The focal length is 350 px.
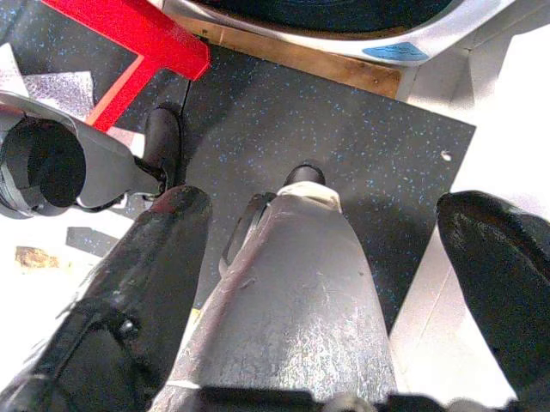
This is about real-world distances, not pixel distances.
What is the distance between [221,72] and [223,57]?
2.6 cm

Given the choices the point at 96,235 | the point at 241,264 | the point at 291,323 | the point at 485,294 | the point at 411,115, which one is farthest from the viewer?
the point at 96,235

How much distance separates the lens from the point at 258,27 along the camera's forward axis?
54.1 cm

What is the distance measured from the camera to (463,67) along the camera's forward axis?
676 millimetres

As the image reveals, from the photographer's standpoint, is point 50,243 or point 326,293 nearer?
point 326,293

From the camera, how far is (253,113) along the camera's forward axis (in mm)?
592

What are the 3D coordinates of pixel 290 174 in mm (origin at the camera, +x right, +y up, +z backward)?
(27, 45, -590)

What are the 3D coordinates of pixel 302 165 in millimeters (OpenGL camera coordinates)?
(49, 61, -592)

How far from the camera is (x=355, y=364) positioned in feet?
0.327

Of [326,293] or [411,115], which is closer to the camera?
[326,293]

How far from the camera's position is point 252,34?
0.635 m

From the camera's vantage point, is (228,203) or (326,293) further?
(228,203)

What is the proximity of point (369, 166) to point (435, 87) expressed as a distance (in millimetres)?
265

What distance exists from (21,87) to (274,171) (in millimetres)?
495

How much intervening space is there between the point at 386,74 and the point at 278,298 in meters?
0.602

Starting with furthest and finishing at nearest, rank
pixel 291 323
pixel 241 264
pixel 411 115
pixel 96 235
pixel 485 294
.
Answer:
pixel 96 235 > pixel 411 115 > pixel 241 264 > pixel 291 323 > pixel 485 294

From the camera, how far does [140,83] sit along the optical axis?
1.605 feet

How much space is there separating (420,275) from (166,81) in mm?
556

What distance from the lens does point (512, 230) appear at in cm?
7.1

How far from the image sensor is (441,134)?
56.3cm

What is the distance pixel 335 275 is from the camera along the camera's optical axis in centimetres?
13.3

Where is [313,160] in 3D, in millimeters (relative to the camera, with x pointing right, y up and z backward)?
(67, 68, -591)

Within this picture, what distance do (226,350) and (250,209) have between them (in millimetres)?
166
